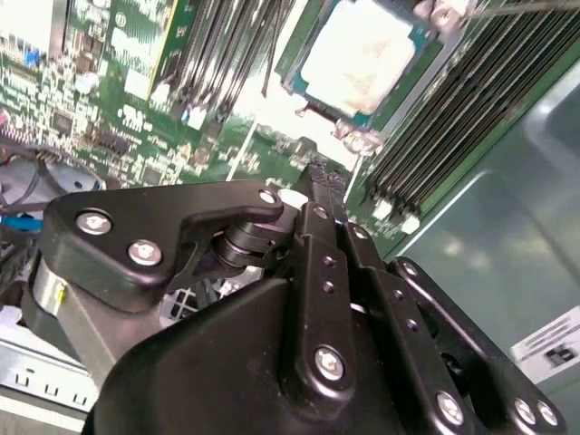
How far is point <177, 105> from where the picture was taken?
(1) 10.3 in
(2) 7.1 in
2
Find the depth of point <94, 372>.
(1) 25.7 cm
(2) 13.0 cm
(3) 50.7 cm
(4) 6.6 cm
4
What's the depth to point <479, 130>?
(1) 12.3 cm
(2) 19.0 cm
2
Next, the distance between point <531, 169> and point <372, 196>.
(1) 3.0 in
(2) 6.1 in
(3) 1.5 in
1
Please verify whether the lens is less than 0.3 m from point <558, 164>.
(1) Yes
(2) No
1
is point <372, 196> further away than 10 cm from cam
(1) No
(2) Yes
2
